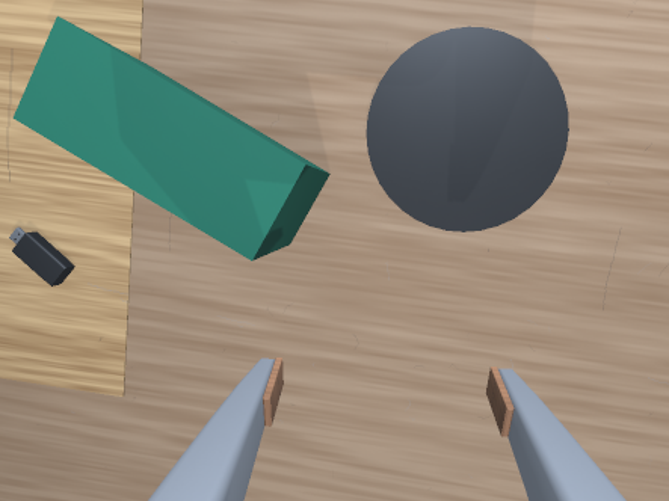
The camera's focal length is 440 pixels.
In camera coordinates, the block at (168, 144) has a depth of 17 cm.
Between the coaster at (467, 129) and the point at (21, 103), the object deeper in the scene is the coaster at (467, 129).
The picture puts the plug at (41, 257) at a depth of 25 cm.
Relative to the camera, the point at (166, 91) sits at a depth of 17 cm.
